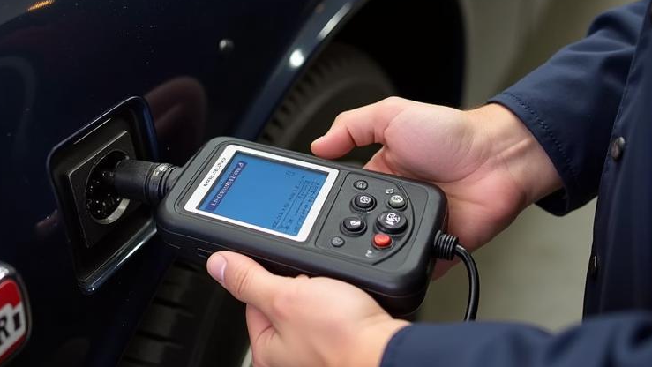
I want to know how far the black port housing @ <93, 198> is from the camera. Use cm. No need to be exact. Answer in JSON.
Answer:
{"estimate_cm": 88}
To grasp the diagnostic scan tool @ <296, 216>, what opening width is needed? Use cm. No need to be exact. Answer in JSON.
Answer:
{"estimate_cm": 7}
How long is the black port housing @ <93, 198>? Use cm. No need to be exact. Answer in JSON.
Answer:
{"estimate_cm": 12}
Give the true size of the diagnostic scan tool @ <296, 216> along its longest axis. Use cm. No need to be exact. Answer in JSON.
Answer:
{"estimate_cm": 21}
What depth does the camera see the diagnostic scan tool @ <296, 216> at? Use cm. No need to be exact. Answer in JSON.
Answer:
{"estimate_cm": 86}
